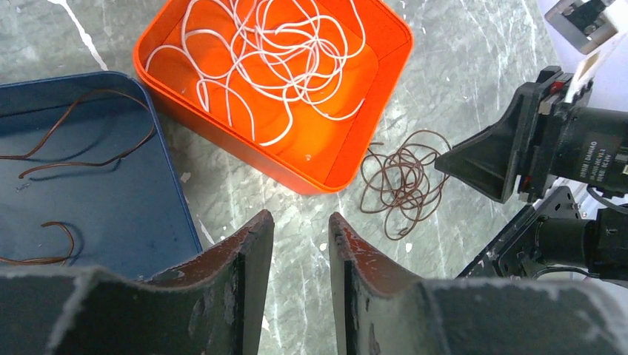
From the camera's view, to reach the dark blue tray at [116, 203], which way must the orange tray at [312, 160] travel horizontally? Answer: left
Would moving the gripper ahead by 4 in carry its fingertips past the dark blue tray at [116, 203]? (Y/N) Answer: Y
